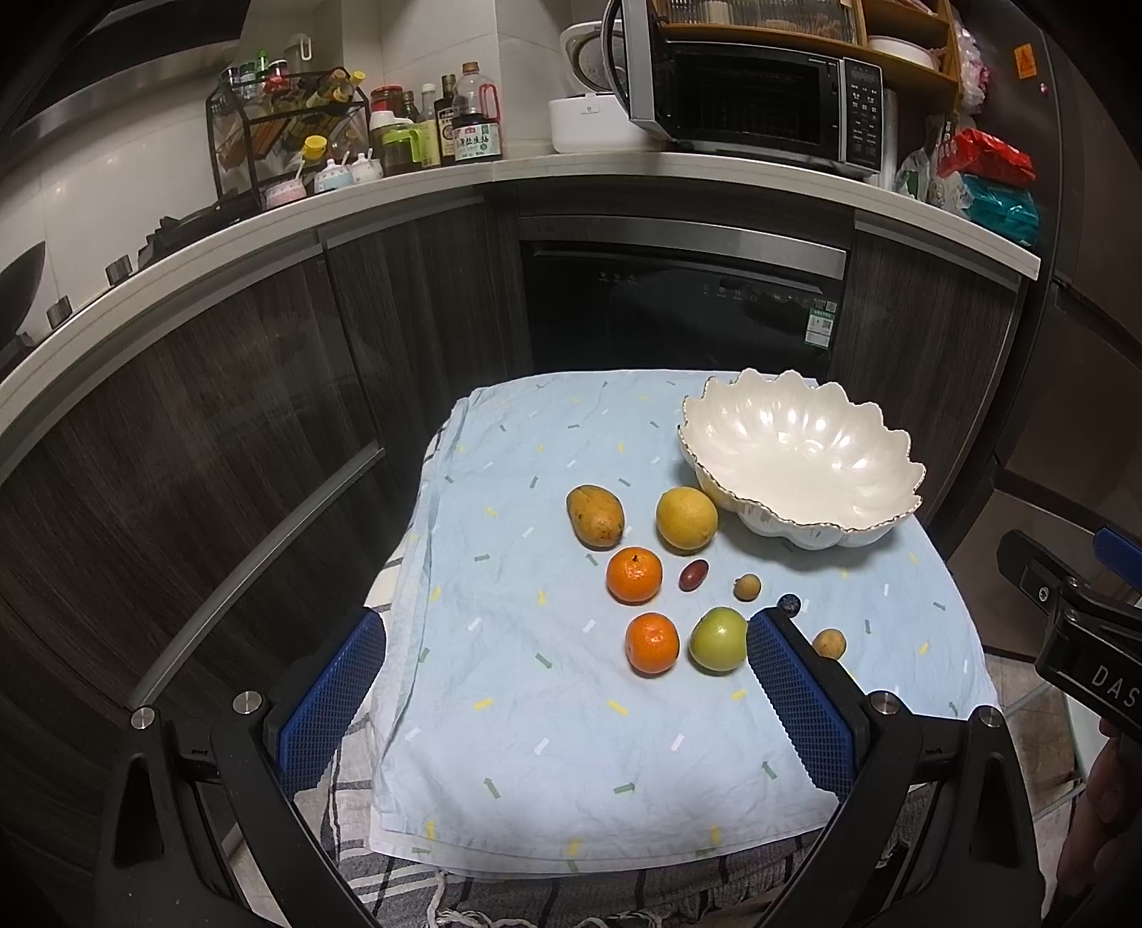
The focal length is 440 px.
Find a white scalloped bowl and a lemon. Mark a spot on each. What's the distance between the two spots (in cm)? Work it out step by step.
White scalloped bowl: pixel (811, 468), depth ≈ 46.0 cm
Lemon: pixel (687, 517), depth ≈ 37.3 cm
Difference in the image plane ≈ 18.9 cm
Depth difference = 46.0 - 37.3 = 8.7 cm
Total distance = √(difference in the image plane² + depth difference²) = √(18.9² + 8.7²) = 20.8 cm
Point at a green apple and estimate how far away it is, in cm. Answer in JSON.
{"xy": [719, 632], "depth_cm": 28.6}
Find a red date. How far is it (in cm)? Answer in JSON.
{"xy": [696, 572], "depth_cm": 36.3}
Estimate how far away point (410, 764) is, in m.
0.252
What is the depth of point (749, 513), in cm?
35.3
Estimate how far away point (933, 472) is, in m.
0.624
